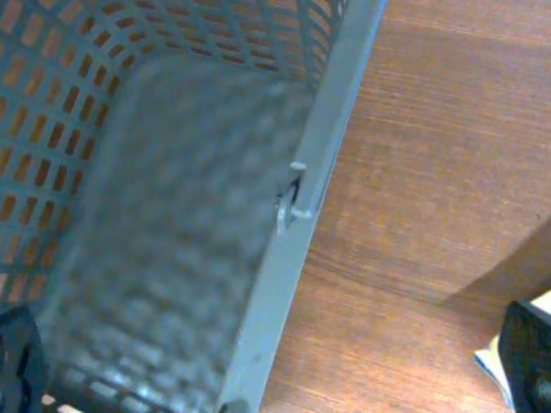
please estimate depth for the grey basket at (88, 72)
Answer in centimeters. Reply in plain English.
Answer: Measured from the camera, the grey basket is 45.5 cm away.
How much do the fingers need to go left or right to get in line with the grey basket? Answer in centimeters. Reply in plain English.
Answer: The side-to-side move that centers the gripper on the grey basket is 18.0 cm left.
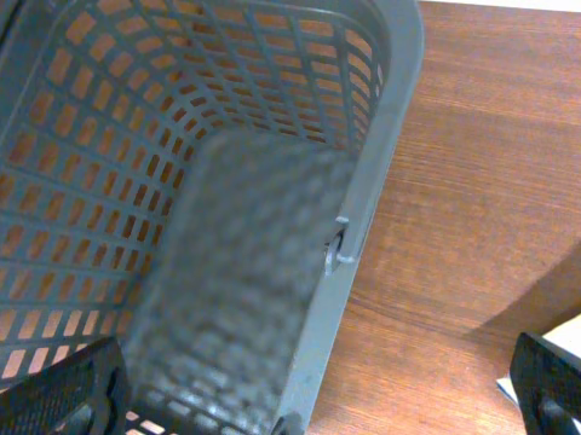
please estimate depth for the grey basket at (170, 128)
Answer in centimeters. Reply in plain English.
Answer: Measured from the camera, the grey basket is 45.5 cm away.
How much do the fingers need to go left or right to get in line with the grey basket? Answer in centimeters. Reply in plain English.
Answer: The side-to-side move that centers the gripper on the grey basket is 17.4 cm left.
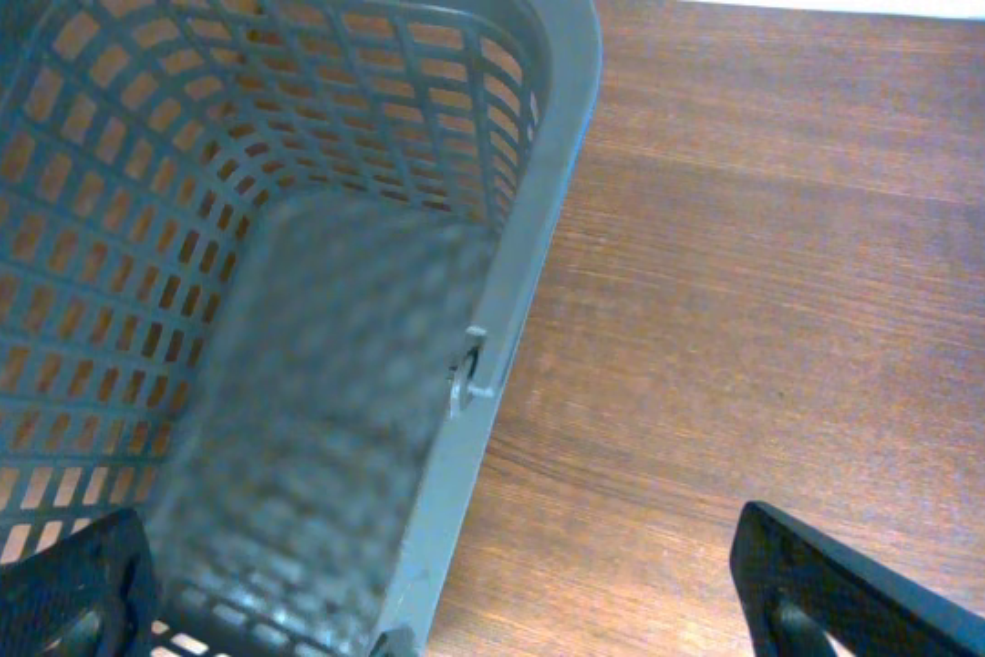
please estimate depth for the grey basket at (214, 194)
Answer in centimeters. Reply in plain English.
Answer: Measured from the camera, the grey basket is 45.5 cm away.
How much do the fingers need to go left or right to get in line with the grey basket? Answer in centimeters. Reply in plain English.
Answer: The side-to-side move that centers the gripper on the grey basket is 17.7 cm left.
